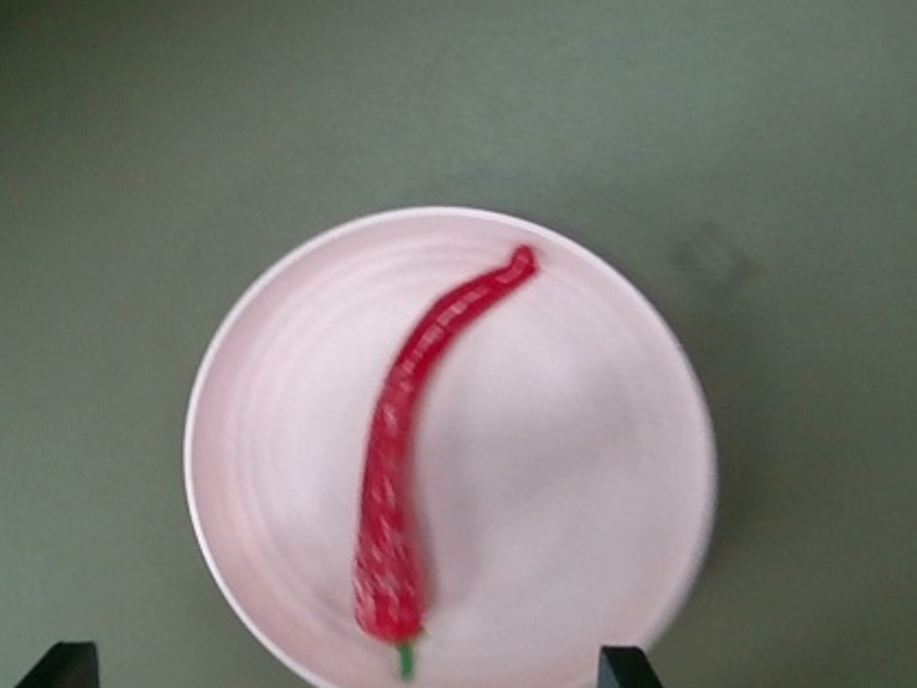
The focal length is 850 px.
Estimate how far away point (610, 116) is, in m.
0.315
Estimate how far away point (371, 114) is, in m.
0.328
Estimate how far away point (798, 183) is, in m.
0.308
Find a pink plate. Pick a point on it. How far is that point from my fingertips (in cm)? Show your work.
Where the fingertips would meet: pixel (352, 663), depth ≈ 16.4 cm
Pink plate: pixel (565, 434), depth ≈ 32.7 cm
Ahead = object depth - fingertip depth = 32.7 - 16.4 = 16.3 cm
Right of the fingertips ≈ 7.2 cm
Down from the fingertips ≈ -2.8 cm
Total distance = sqrt(ahead^2 + right^2 + down^2) = sqrt(16.3^2 + 7.2^2 + (-2.8)^2) = 18.0 cm
